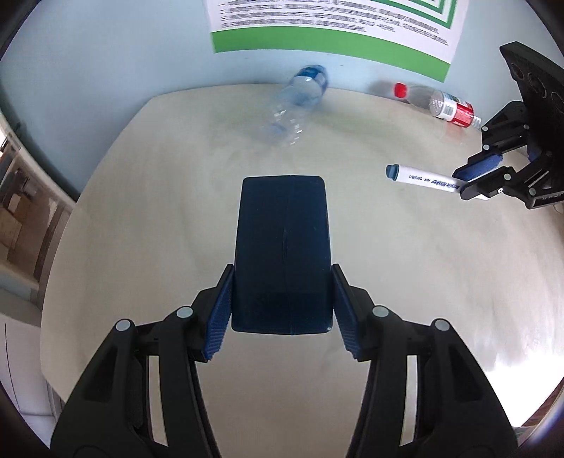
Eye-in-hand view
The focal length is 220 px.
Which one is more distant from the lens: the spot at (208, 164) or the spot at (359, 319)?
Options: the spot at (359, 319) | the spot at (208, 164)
the spot at (208, 164)
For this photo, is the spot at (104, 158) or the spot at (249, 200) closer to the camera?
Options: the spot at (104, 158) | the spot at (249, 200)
the spot at (249, 200)
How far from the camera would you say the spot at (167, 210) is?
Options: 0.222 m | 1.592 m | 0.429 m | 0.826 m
0.222 m
